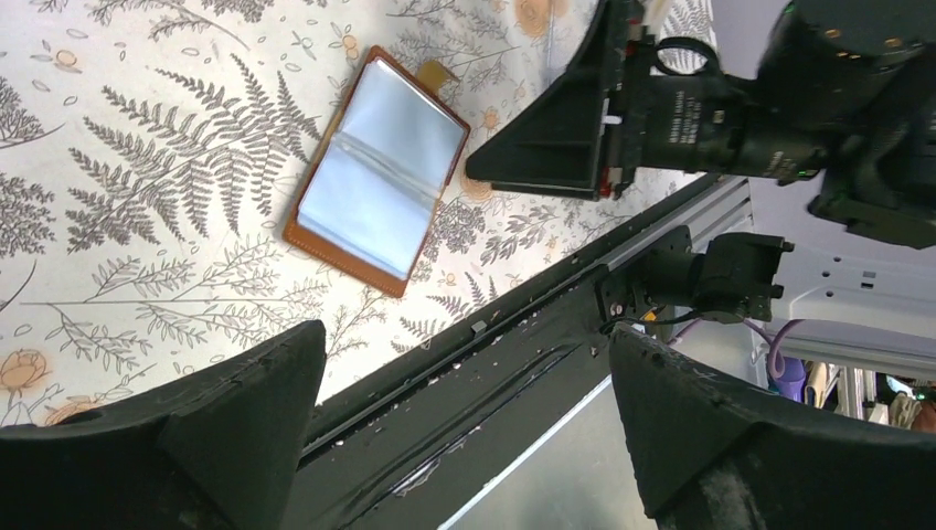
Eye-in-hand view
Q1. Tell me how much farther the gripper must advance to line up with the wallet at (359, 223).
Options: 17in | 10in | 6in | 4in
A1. 6in

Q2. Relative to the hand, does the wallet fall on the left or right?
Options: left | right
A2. left

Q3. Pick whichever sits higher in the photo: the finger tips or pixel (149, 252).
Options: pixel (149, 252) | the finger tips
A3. pixel (149, 252)

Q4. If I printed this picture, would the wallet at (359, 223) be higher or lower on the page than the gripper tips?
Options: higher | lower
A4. higher

